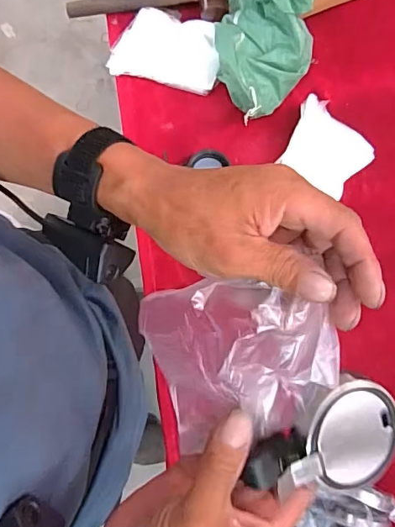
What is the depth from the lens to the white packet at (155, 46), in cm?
82.9
